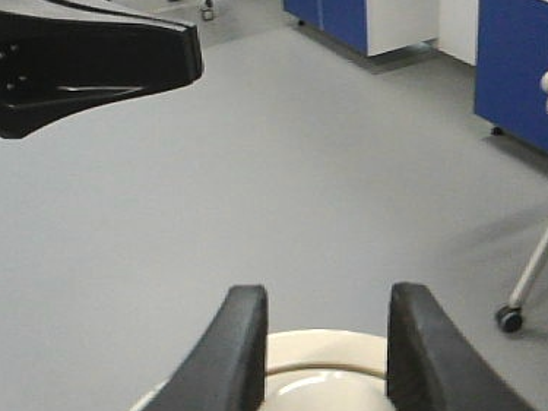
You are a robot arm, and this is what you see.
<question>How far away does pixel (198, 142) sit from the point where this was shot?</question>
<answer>~2.47 m</answer>
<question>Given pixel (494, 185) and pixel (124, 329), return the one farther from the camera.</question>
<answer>pixel (494, 185)</answer>
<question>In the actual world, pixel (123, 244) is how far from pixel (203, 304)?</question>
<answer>~0.37 m</answer>
